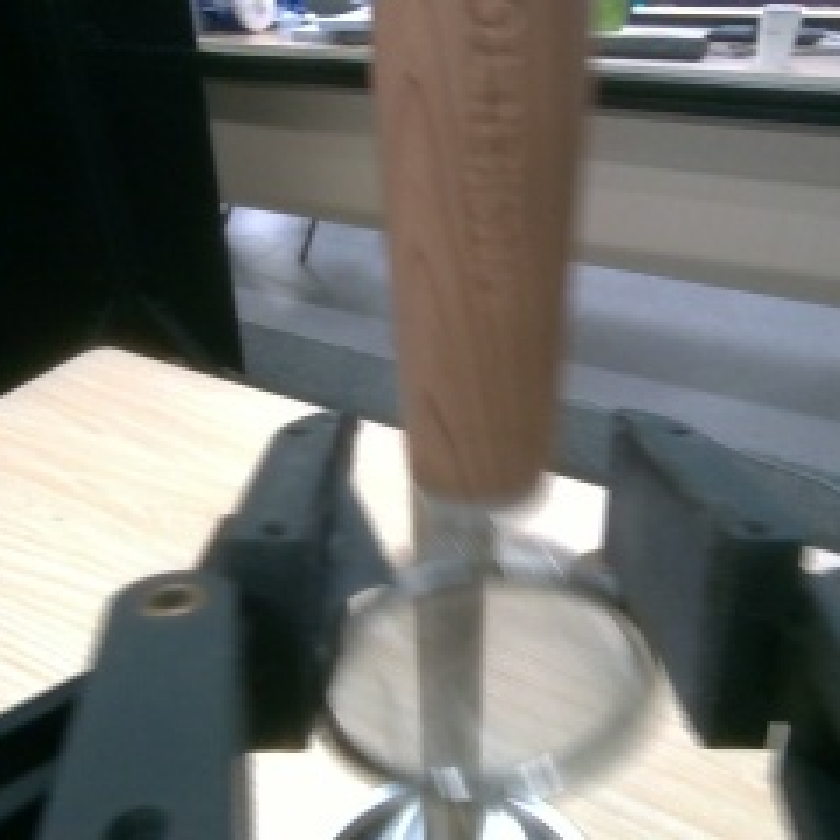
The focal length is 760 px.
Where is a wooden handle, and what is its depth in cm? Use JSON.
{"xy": [481, 61], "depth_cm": 7.2}
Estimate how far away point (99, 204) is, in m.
1.309
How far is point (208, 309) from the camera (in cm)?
160.9
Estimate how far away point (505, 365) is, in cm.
8.4
